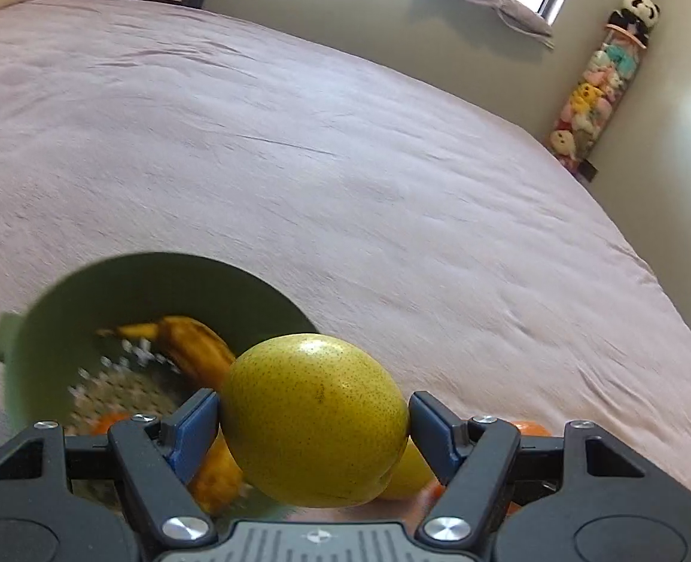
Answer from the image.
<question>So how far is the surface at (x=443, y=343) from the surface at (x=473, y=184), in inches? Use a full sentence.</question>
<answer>The surface at (x=443, y=343) and the surface at (x=473, y=184) are 19.8 inches apart.</answer>
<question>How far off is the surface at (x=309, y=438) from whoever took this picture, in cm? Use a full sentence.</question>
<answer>Measured from the camera, the surface at (x=309, y=438) is 12.2 centimetres away.</answer>
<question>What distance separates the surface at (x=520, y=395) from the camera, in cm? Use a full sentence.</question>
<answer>The depth of the surface at (x=520, y=395) is 43.6 centimetres.</answer>
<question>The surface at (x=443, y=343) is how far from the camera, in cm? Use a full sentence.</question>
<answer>The surface at (x=443, y=343) sits 45.4 centimetres from the camera.</answer>
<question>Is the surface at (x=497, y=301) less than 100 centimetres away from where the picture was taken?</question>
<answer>Yes.</answer>
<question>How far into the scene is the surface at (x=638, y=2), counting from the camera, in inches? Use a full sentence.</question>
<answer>Seen from the camera, the surface at (x=638, y=2) lies at a depth of 68.2 inches.</answer>
